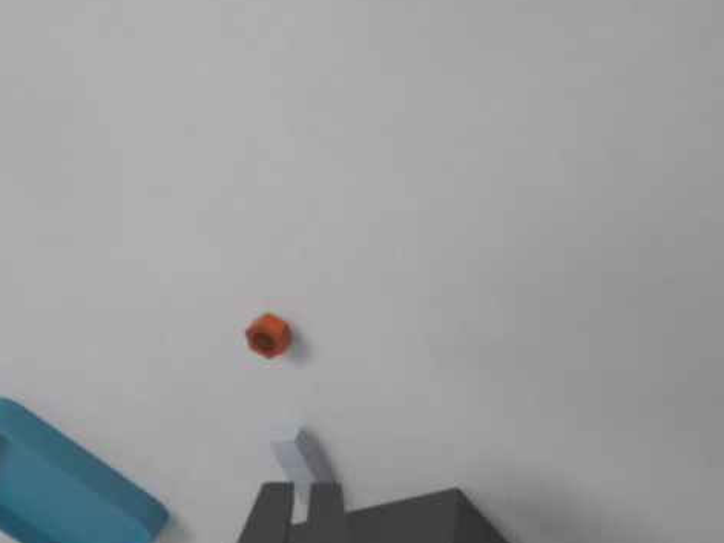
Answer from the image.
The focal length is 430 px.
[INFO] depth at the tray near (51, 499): 0.27 m.
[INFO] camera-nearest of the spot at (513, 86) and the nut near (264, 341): The spot at (513, 86).
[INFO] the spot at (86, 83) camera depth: 0.12 m.
